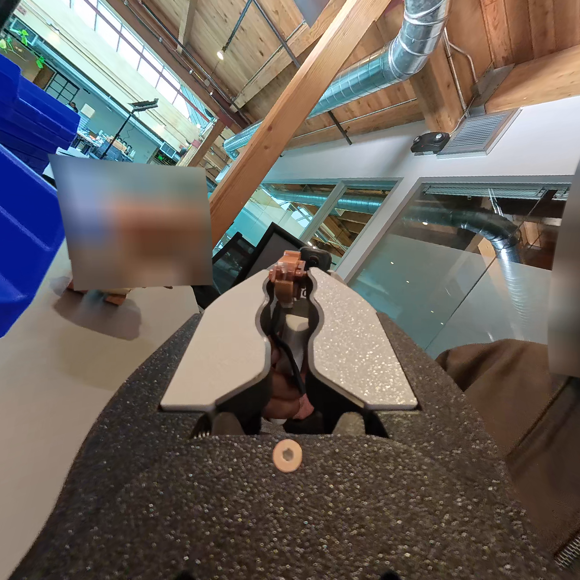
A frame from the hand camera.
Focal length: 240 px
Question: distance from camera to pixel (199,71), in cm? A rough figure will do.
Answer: 475 centimeters

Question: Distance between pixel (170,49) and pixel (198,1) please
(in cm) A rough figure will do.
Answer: 123 centimeters

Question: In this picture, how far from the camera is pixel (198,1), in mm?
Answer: 3549 millimeters

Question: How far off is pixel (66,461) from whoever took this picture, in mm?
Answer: 122 millimeters

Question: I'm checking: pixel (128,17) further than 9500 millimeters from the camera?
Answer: no

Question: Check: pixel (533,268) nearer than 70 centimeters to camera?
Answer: no

